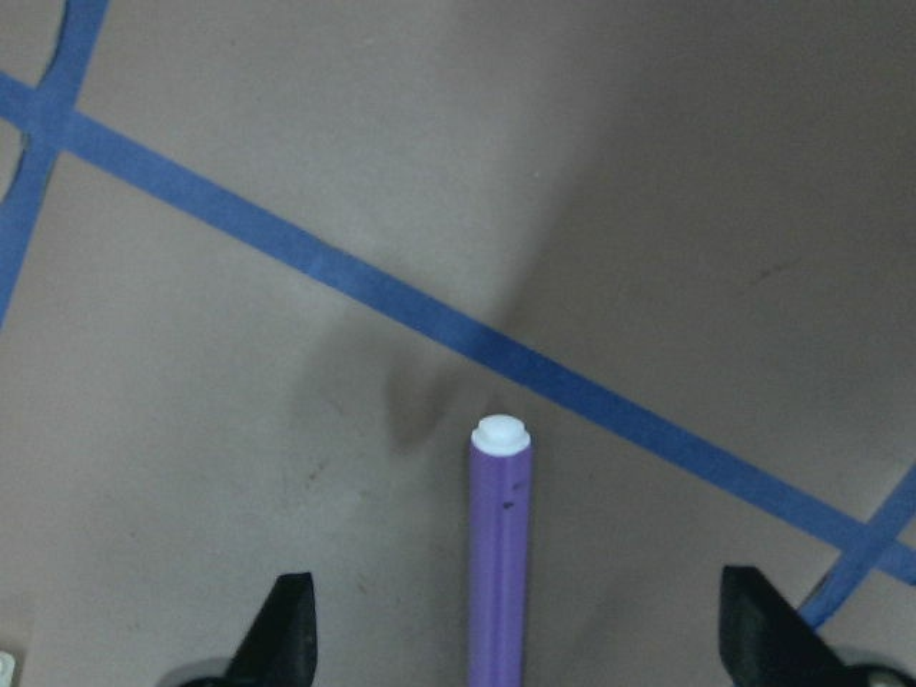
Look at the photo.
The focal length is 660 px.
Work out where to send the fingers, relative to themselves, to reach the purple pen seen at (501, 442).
I'd say 2 mm left, 32 mm up and 12 mm forward.
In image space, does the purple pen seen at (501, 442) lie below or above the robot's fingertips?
In the photo, the purple pen seen at (501, 442) is above the robot's fingertips.
